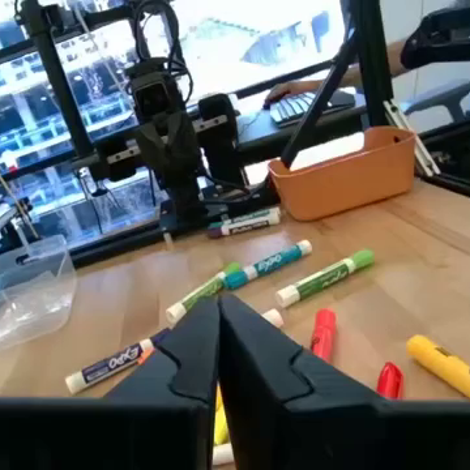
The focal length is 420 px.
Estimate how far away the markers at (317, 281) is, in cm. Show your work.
True span ~ 12.0 cm
Edge pixels: (277, 301), (374, 253)
Span in the image = sqrt((374 - 277)**2 + (301 - 253)**2) = 108 px
Distance = focal length * true span / span in the image = 420 * 12.0 / 108 = 46.7 cm
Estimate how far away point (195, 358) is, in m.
0.069
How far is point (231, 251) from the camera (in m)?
0.624
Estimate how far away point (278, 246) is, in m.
0.587
